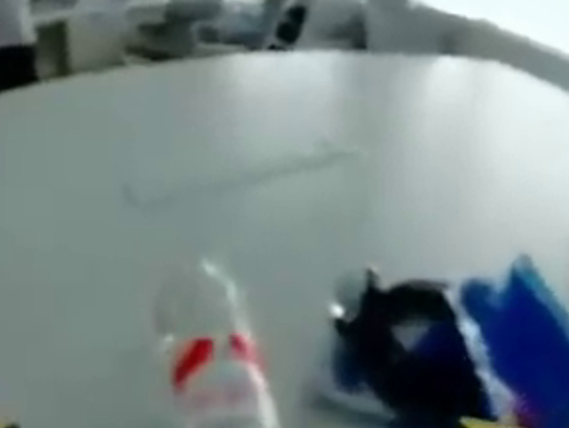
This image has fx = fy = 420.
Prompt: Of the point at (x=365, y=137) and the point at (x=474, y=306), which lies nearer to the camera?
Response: the point at (x=474, y=306)

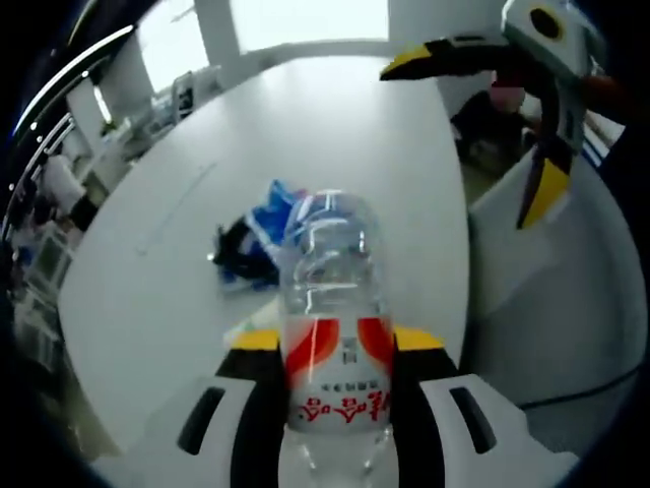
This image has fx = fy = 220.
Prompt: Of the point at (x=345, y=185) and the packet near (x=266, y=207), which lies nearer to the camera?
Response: the packet near (x=266, y=207)

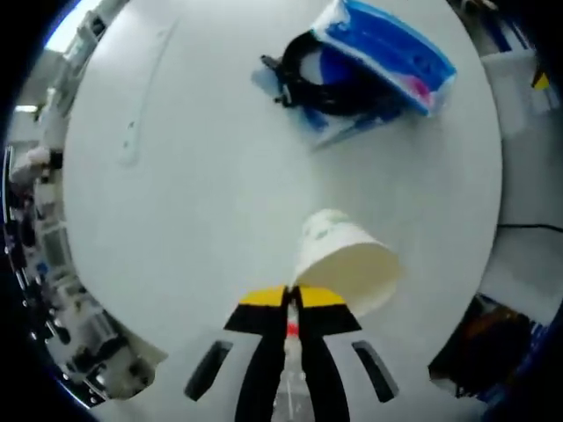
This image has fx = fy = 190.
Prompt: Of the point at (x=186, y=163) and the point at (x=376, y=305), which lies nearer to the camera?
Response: the point at (x=376, y=305)

